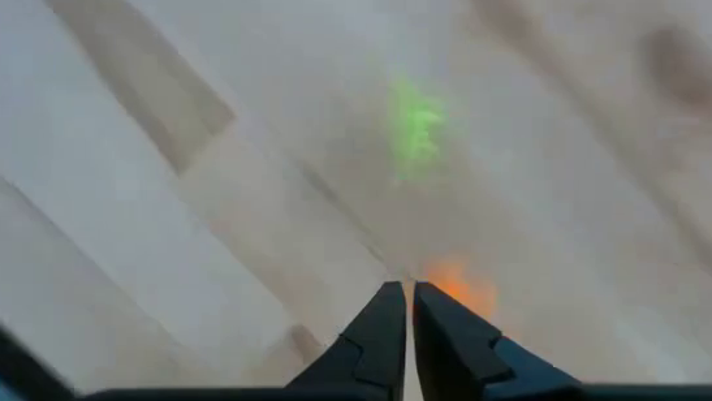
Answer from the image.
Prompt: How wide is the lime-green spider decoration, so I know how far to open the claw? Tell me briefly.
Response: The real-world width of the lime-green spider decoration is close to 1.3 cm.

Prompt: length the lime-green spider decoration please
Tell me briefly.
Response: The real-world length of the lime-green spider decoration comes to approximately 2.7 cm.

Prompt: What distance separates the lime-green spider decoration from the camera? Tell me briefly.
Response: The depth of the lime-green spider decoration is 13.9 cm.

